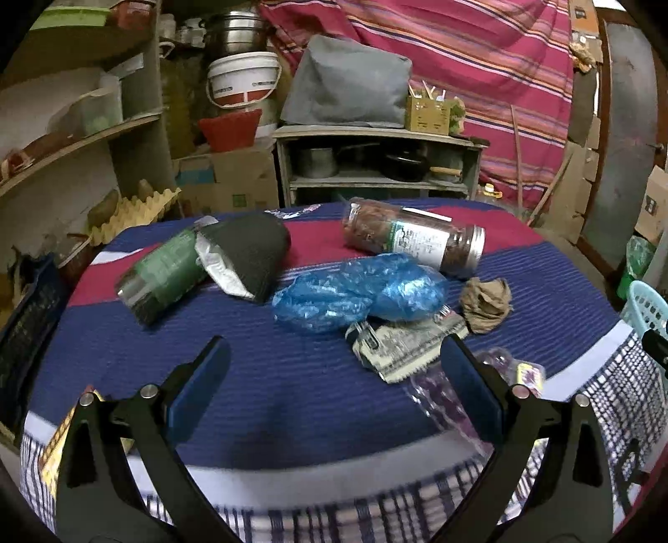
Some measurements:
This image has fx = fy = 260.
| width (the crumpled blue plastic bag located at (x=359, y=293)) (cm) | 4.6 |
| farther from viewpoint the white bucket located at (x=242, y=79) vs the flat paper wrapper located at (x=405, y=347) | white bucket |
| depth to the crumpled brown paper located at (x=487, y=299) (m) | 0.181 |
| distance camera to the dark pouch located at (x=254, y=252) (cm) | 22.0 |
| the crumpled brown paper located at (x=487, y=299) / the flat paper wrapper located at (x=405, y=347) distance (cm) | 7.9 |
